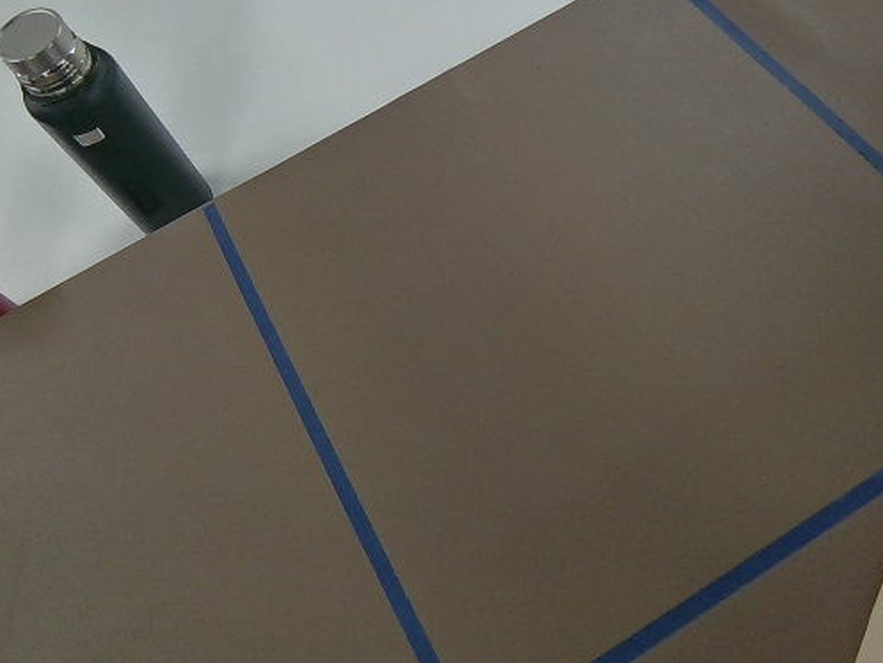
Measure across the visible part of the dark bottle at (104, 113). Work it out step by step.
True size ≈ 6.6 cm
Endpoints: (61, 146), (136, 90)
Size in pixels = √((136 − 61)² + (146 − 90)²) = 94 px
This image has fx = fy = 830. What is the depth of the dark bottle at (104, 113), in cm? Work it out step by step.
Distance from the camera = focal length × true size / size in pixels = 830 × 6.6 / 94 = 58.3 cm
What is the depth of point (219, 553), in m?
0.49
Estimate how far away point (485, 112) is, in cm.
61.5
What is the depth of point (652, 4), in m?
0.64
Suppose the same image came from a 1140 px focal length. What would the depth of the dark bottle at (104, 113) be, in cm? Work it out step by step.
Distance from the camera = focal length × true size / size in pixels = 1140 × 6.6 / 94 = 80.0 cm
